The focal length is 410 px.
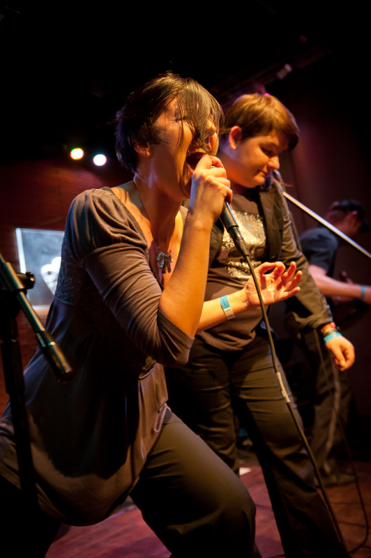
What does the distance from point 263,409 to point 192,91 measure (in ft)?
3.67

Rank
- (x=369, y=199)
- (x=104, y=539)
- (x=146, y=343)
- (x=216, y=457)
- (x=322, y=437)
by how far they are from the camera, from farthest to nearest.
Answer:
(x=369, y=199)
(x=322, y=437)
(x=104, y=539)
(x=216, y=457)
(x=146, y=343)

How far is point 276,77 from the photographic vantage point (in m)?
3.78

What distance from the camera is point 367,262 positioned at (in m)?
3.87

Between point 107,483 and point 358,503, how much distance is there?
2.02 metres

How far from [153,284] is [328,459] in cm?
249

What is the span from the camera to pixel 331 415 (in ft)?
9.62

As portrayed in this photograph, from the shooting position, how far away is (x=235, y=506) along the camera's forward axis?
0.98 metres

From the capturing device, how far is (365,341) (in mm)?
3916

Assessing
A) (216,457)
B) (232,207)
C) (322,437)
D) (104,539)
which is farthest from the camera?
(322,437)

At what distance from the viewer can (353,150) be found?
391 cm

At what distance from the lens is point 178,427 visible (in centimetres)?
112

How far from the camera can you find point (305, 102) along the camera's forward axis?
13.8 ft

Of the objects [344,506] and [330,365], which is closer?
[344,506]

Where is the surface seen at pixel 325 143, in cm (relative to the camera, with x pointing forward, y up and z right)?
(409, 135, 139)

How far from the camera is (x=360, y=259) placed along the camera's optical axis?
3.95m

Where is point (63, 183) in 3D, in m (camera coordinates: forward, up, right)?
(4.39, 1.01, -1.30)

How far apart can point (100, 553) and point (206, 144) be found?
2160 millimetres

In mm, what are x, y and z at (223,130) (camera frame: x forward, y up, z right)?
(1751, 633, 162)

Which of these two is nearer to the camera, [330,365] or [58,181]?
[330,365]

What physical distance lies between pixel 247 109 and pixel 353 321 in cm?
213

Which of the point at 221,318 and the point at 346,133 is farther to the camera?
the point at 346,133

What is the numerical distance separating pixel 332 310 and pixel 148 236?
2520mm
